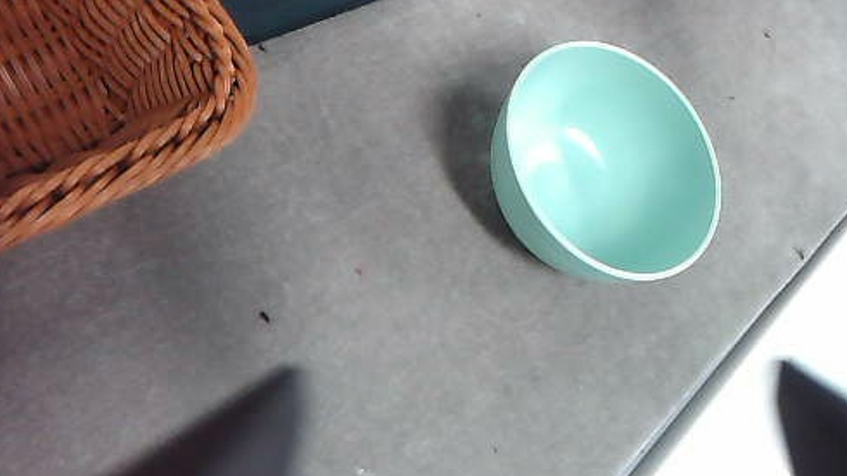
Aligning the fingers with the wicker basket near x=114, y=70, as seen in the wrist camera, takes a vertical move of 1 centimetre up.
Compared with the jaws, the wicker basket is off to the left.
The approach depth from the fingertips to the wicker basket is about 19 centimetres.
